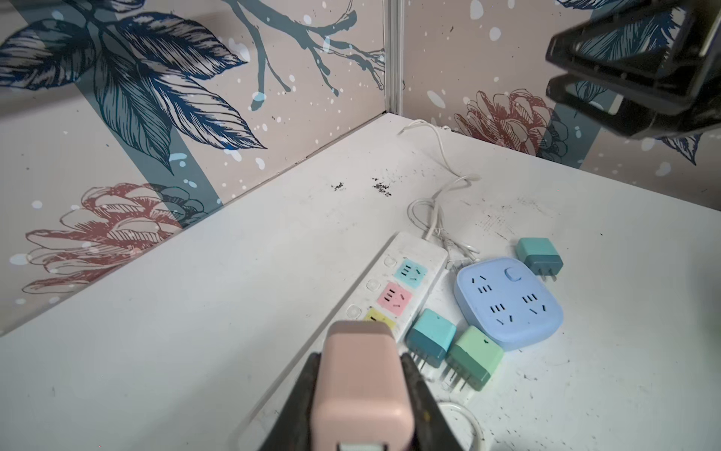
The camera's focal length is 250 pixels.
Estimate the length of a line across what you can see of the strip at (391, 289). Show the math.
Physical span ≈ 8.1 cm
Edge pixels: (366, 273), (421, 308)
Span in the image = sqrt((421 - 366)^2 + (308 - 273)^2) = 65 px
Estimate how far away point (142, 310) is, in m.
0.372
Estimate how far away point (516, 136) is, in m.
0.608
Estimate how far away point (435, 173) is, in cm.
53.5
